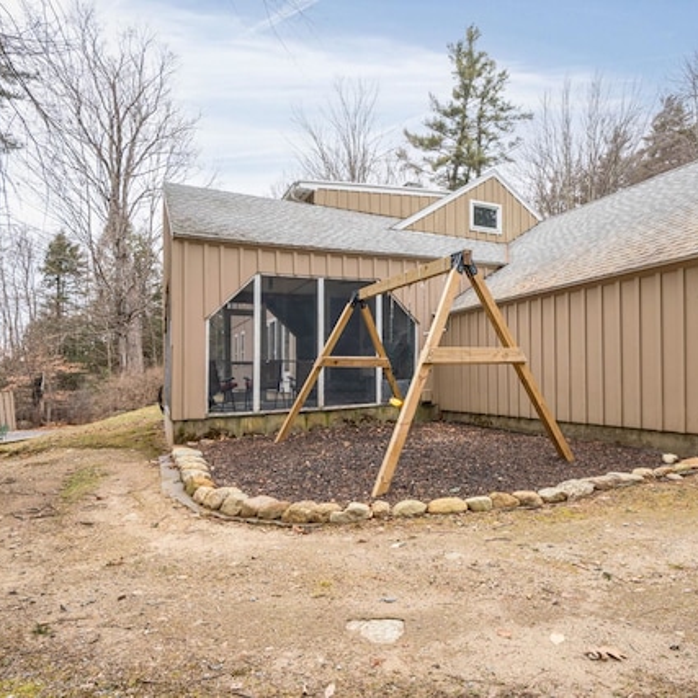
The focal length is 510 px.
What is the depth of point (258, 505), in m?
4.09
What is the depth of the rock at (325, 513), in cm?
394.7
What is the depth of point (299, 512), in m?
3.94
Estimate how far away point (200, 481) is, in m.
4.84
